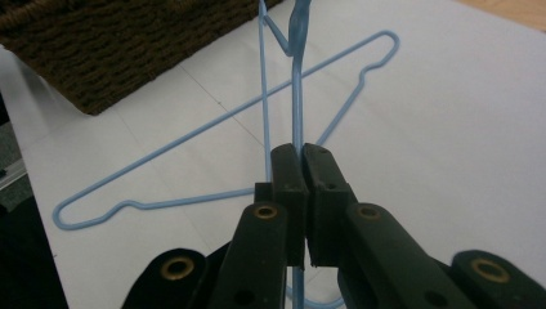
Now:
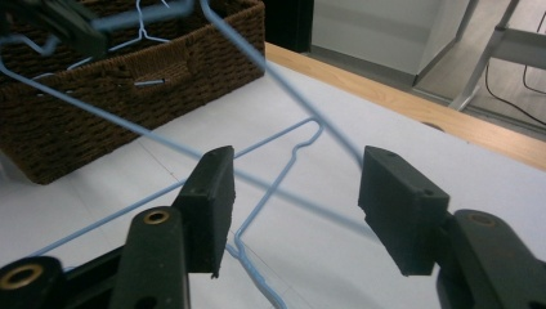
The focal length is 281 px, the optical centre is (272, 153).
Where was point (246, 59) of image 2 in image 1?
out of view
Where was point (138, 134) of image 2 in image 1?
[180, 58]
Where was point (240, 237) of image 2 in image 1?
hidden
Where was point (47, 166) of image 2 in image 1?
[92, 96]
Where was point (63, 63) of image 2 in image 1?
out of view
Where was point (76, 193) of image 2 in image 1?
[125, 125]
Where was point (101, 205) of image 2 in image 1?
[150, 137]
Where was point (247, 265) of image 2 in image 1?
hidden
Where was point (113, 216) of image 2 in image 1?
[164, 150]
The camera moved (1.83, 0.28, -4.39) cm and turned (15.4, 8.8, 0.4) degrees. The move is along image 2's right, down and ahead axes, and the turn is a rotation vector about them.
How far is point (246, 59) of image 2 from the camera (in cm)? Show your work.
Same point in image 1: out of view, so can't triangulate
Depth by eye: about 45.9 cm
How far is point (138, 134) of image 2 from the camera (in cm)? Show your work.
Same point in image 1: (180, 58)
Lens distortion: small
With the camera's turn undone = (180, 58) rotated by (-15.4, -8.8, -0.4) degrees = (135, 134)
Shift in x = 135 - 138 = -3 px, too small to triangulate
Depth by eye: about 38.4 cm
